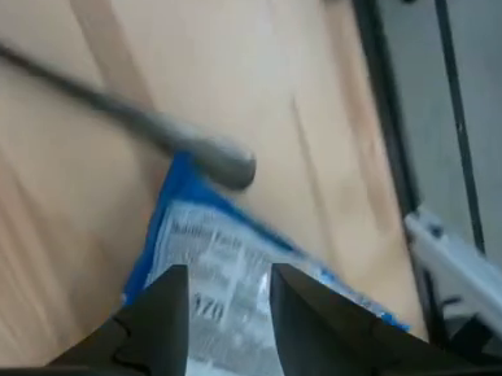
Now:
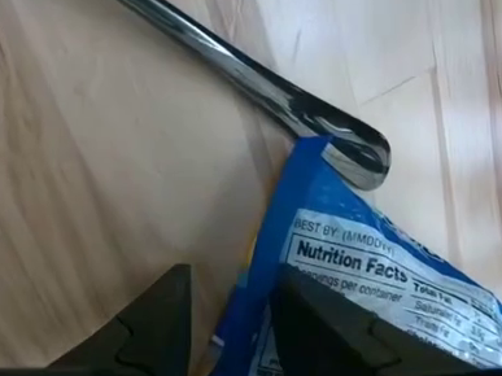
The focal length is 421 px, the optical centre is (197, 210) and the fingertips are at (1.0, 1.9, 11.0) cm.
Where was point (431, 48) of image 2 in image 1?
[289, 84]
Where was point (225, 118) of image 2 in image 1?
[120, 149]
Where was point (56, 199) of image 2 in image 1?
out of view
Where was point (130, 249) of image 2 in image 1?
[51, 236]
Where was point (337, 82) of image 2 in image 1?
[205, 107]
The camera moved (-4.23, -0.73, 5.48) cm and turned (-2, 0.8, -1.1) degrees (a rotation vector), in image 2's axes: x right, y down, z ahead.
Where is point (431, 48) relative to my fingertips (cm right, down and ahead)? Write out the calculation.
In image 1: (289, 84)
Lens distortion: small
Without the rotation = (289, 84) rotated by (2, -0.8, 1.1) degrees = (286, 70)
Shift in x = 286 - 431 = -145 px
Pixels from centre = 286 - 197 = 89 px
Depth = (focal length * move right - pixels from centre * move ahead) / shift = (421 * (-4.23) - 89 * 5.48) / (-145) = (-1780.83 - 487.72) / (-145) = -2268.55 / (-145) = 15.6 cm
Right of the camera = (x - centre x) * depth / focal length = (431 - 197) * 15.6 / 421 = 8.7 cm
Down from the camera = (y - centre y) * depth / focal length = (48 - 210) * 15.6 / 421 = -6.0 cm
From the fingertips = (right, down, depth) - fingertips = (8.7, -6.0, 15.6) - (1.0, 1.9, 11.0) = (7.7, -7.9, 4.6) cm
Between the fingers? no
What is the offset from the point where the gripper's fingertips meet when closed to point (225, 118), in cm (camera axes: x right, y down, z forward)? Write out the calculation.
In image 1: (120, 149)
Lens distortion: small
Without the rotation = (120, 149) rotated by (2, -0.8, 1.1) degrees = (115, 132)
Shift in x = 115 - 225 = -110 px
Pixels from centre = 115 - 197 = -82 px
Depth = (focal length * move right - pixels from centre * move ahead) / shift = (421 * (-4.23) - (-82) * 5.48) / (-110) = (-1780.83 - (-449.36)) / (-110) = -1331.47 / (-110) = 12.1 cm
Right of the camera = (x - centre x) * depth / focal length = (225 - 197) * 12.1 / 421 = 0.8 cm
Down from the camera = (y - centre y) * depth / focal length = (118 - 210) * 12.1 / 421 = -2.6 cm
From the fingertips = (right, down, depth) - fingertips = (0.8, -2.6, 12.1) - (1.0, 1.9, 11.0) = (-0.2, -4.5, 1.1) cm
Between the fingers? no
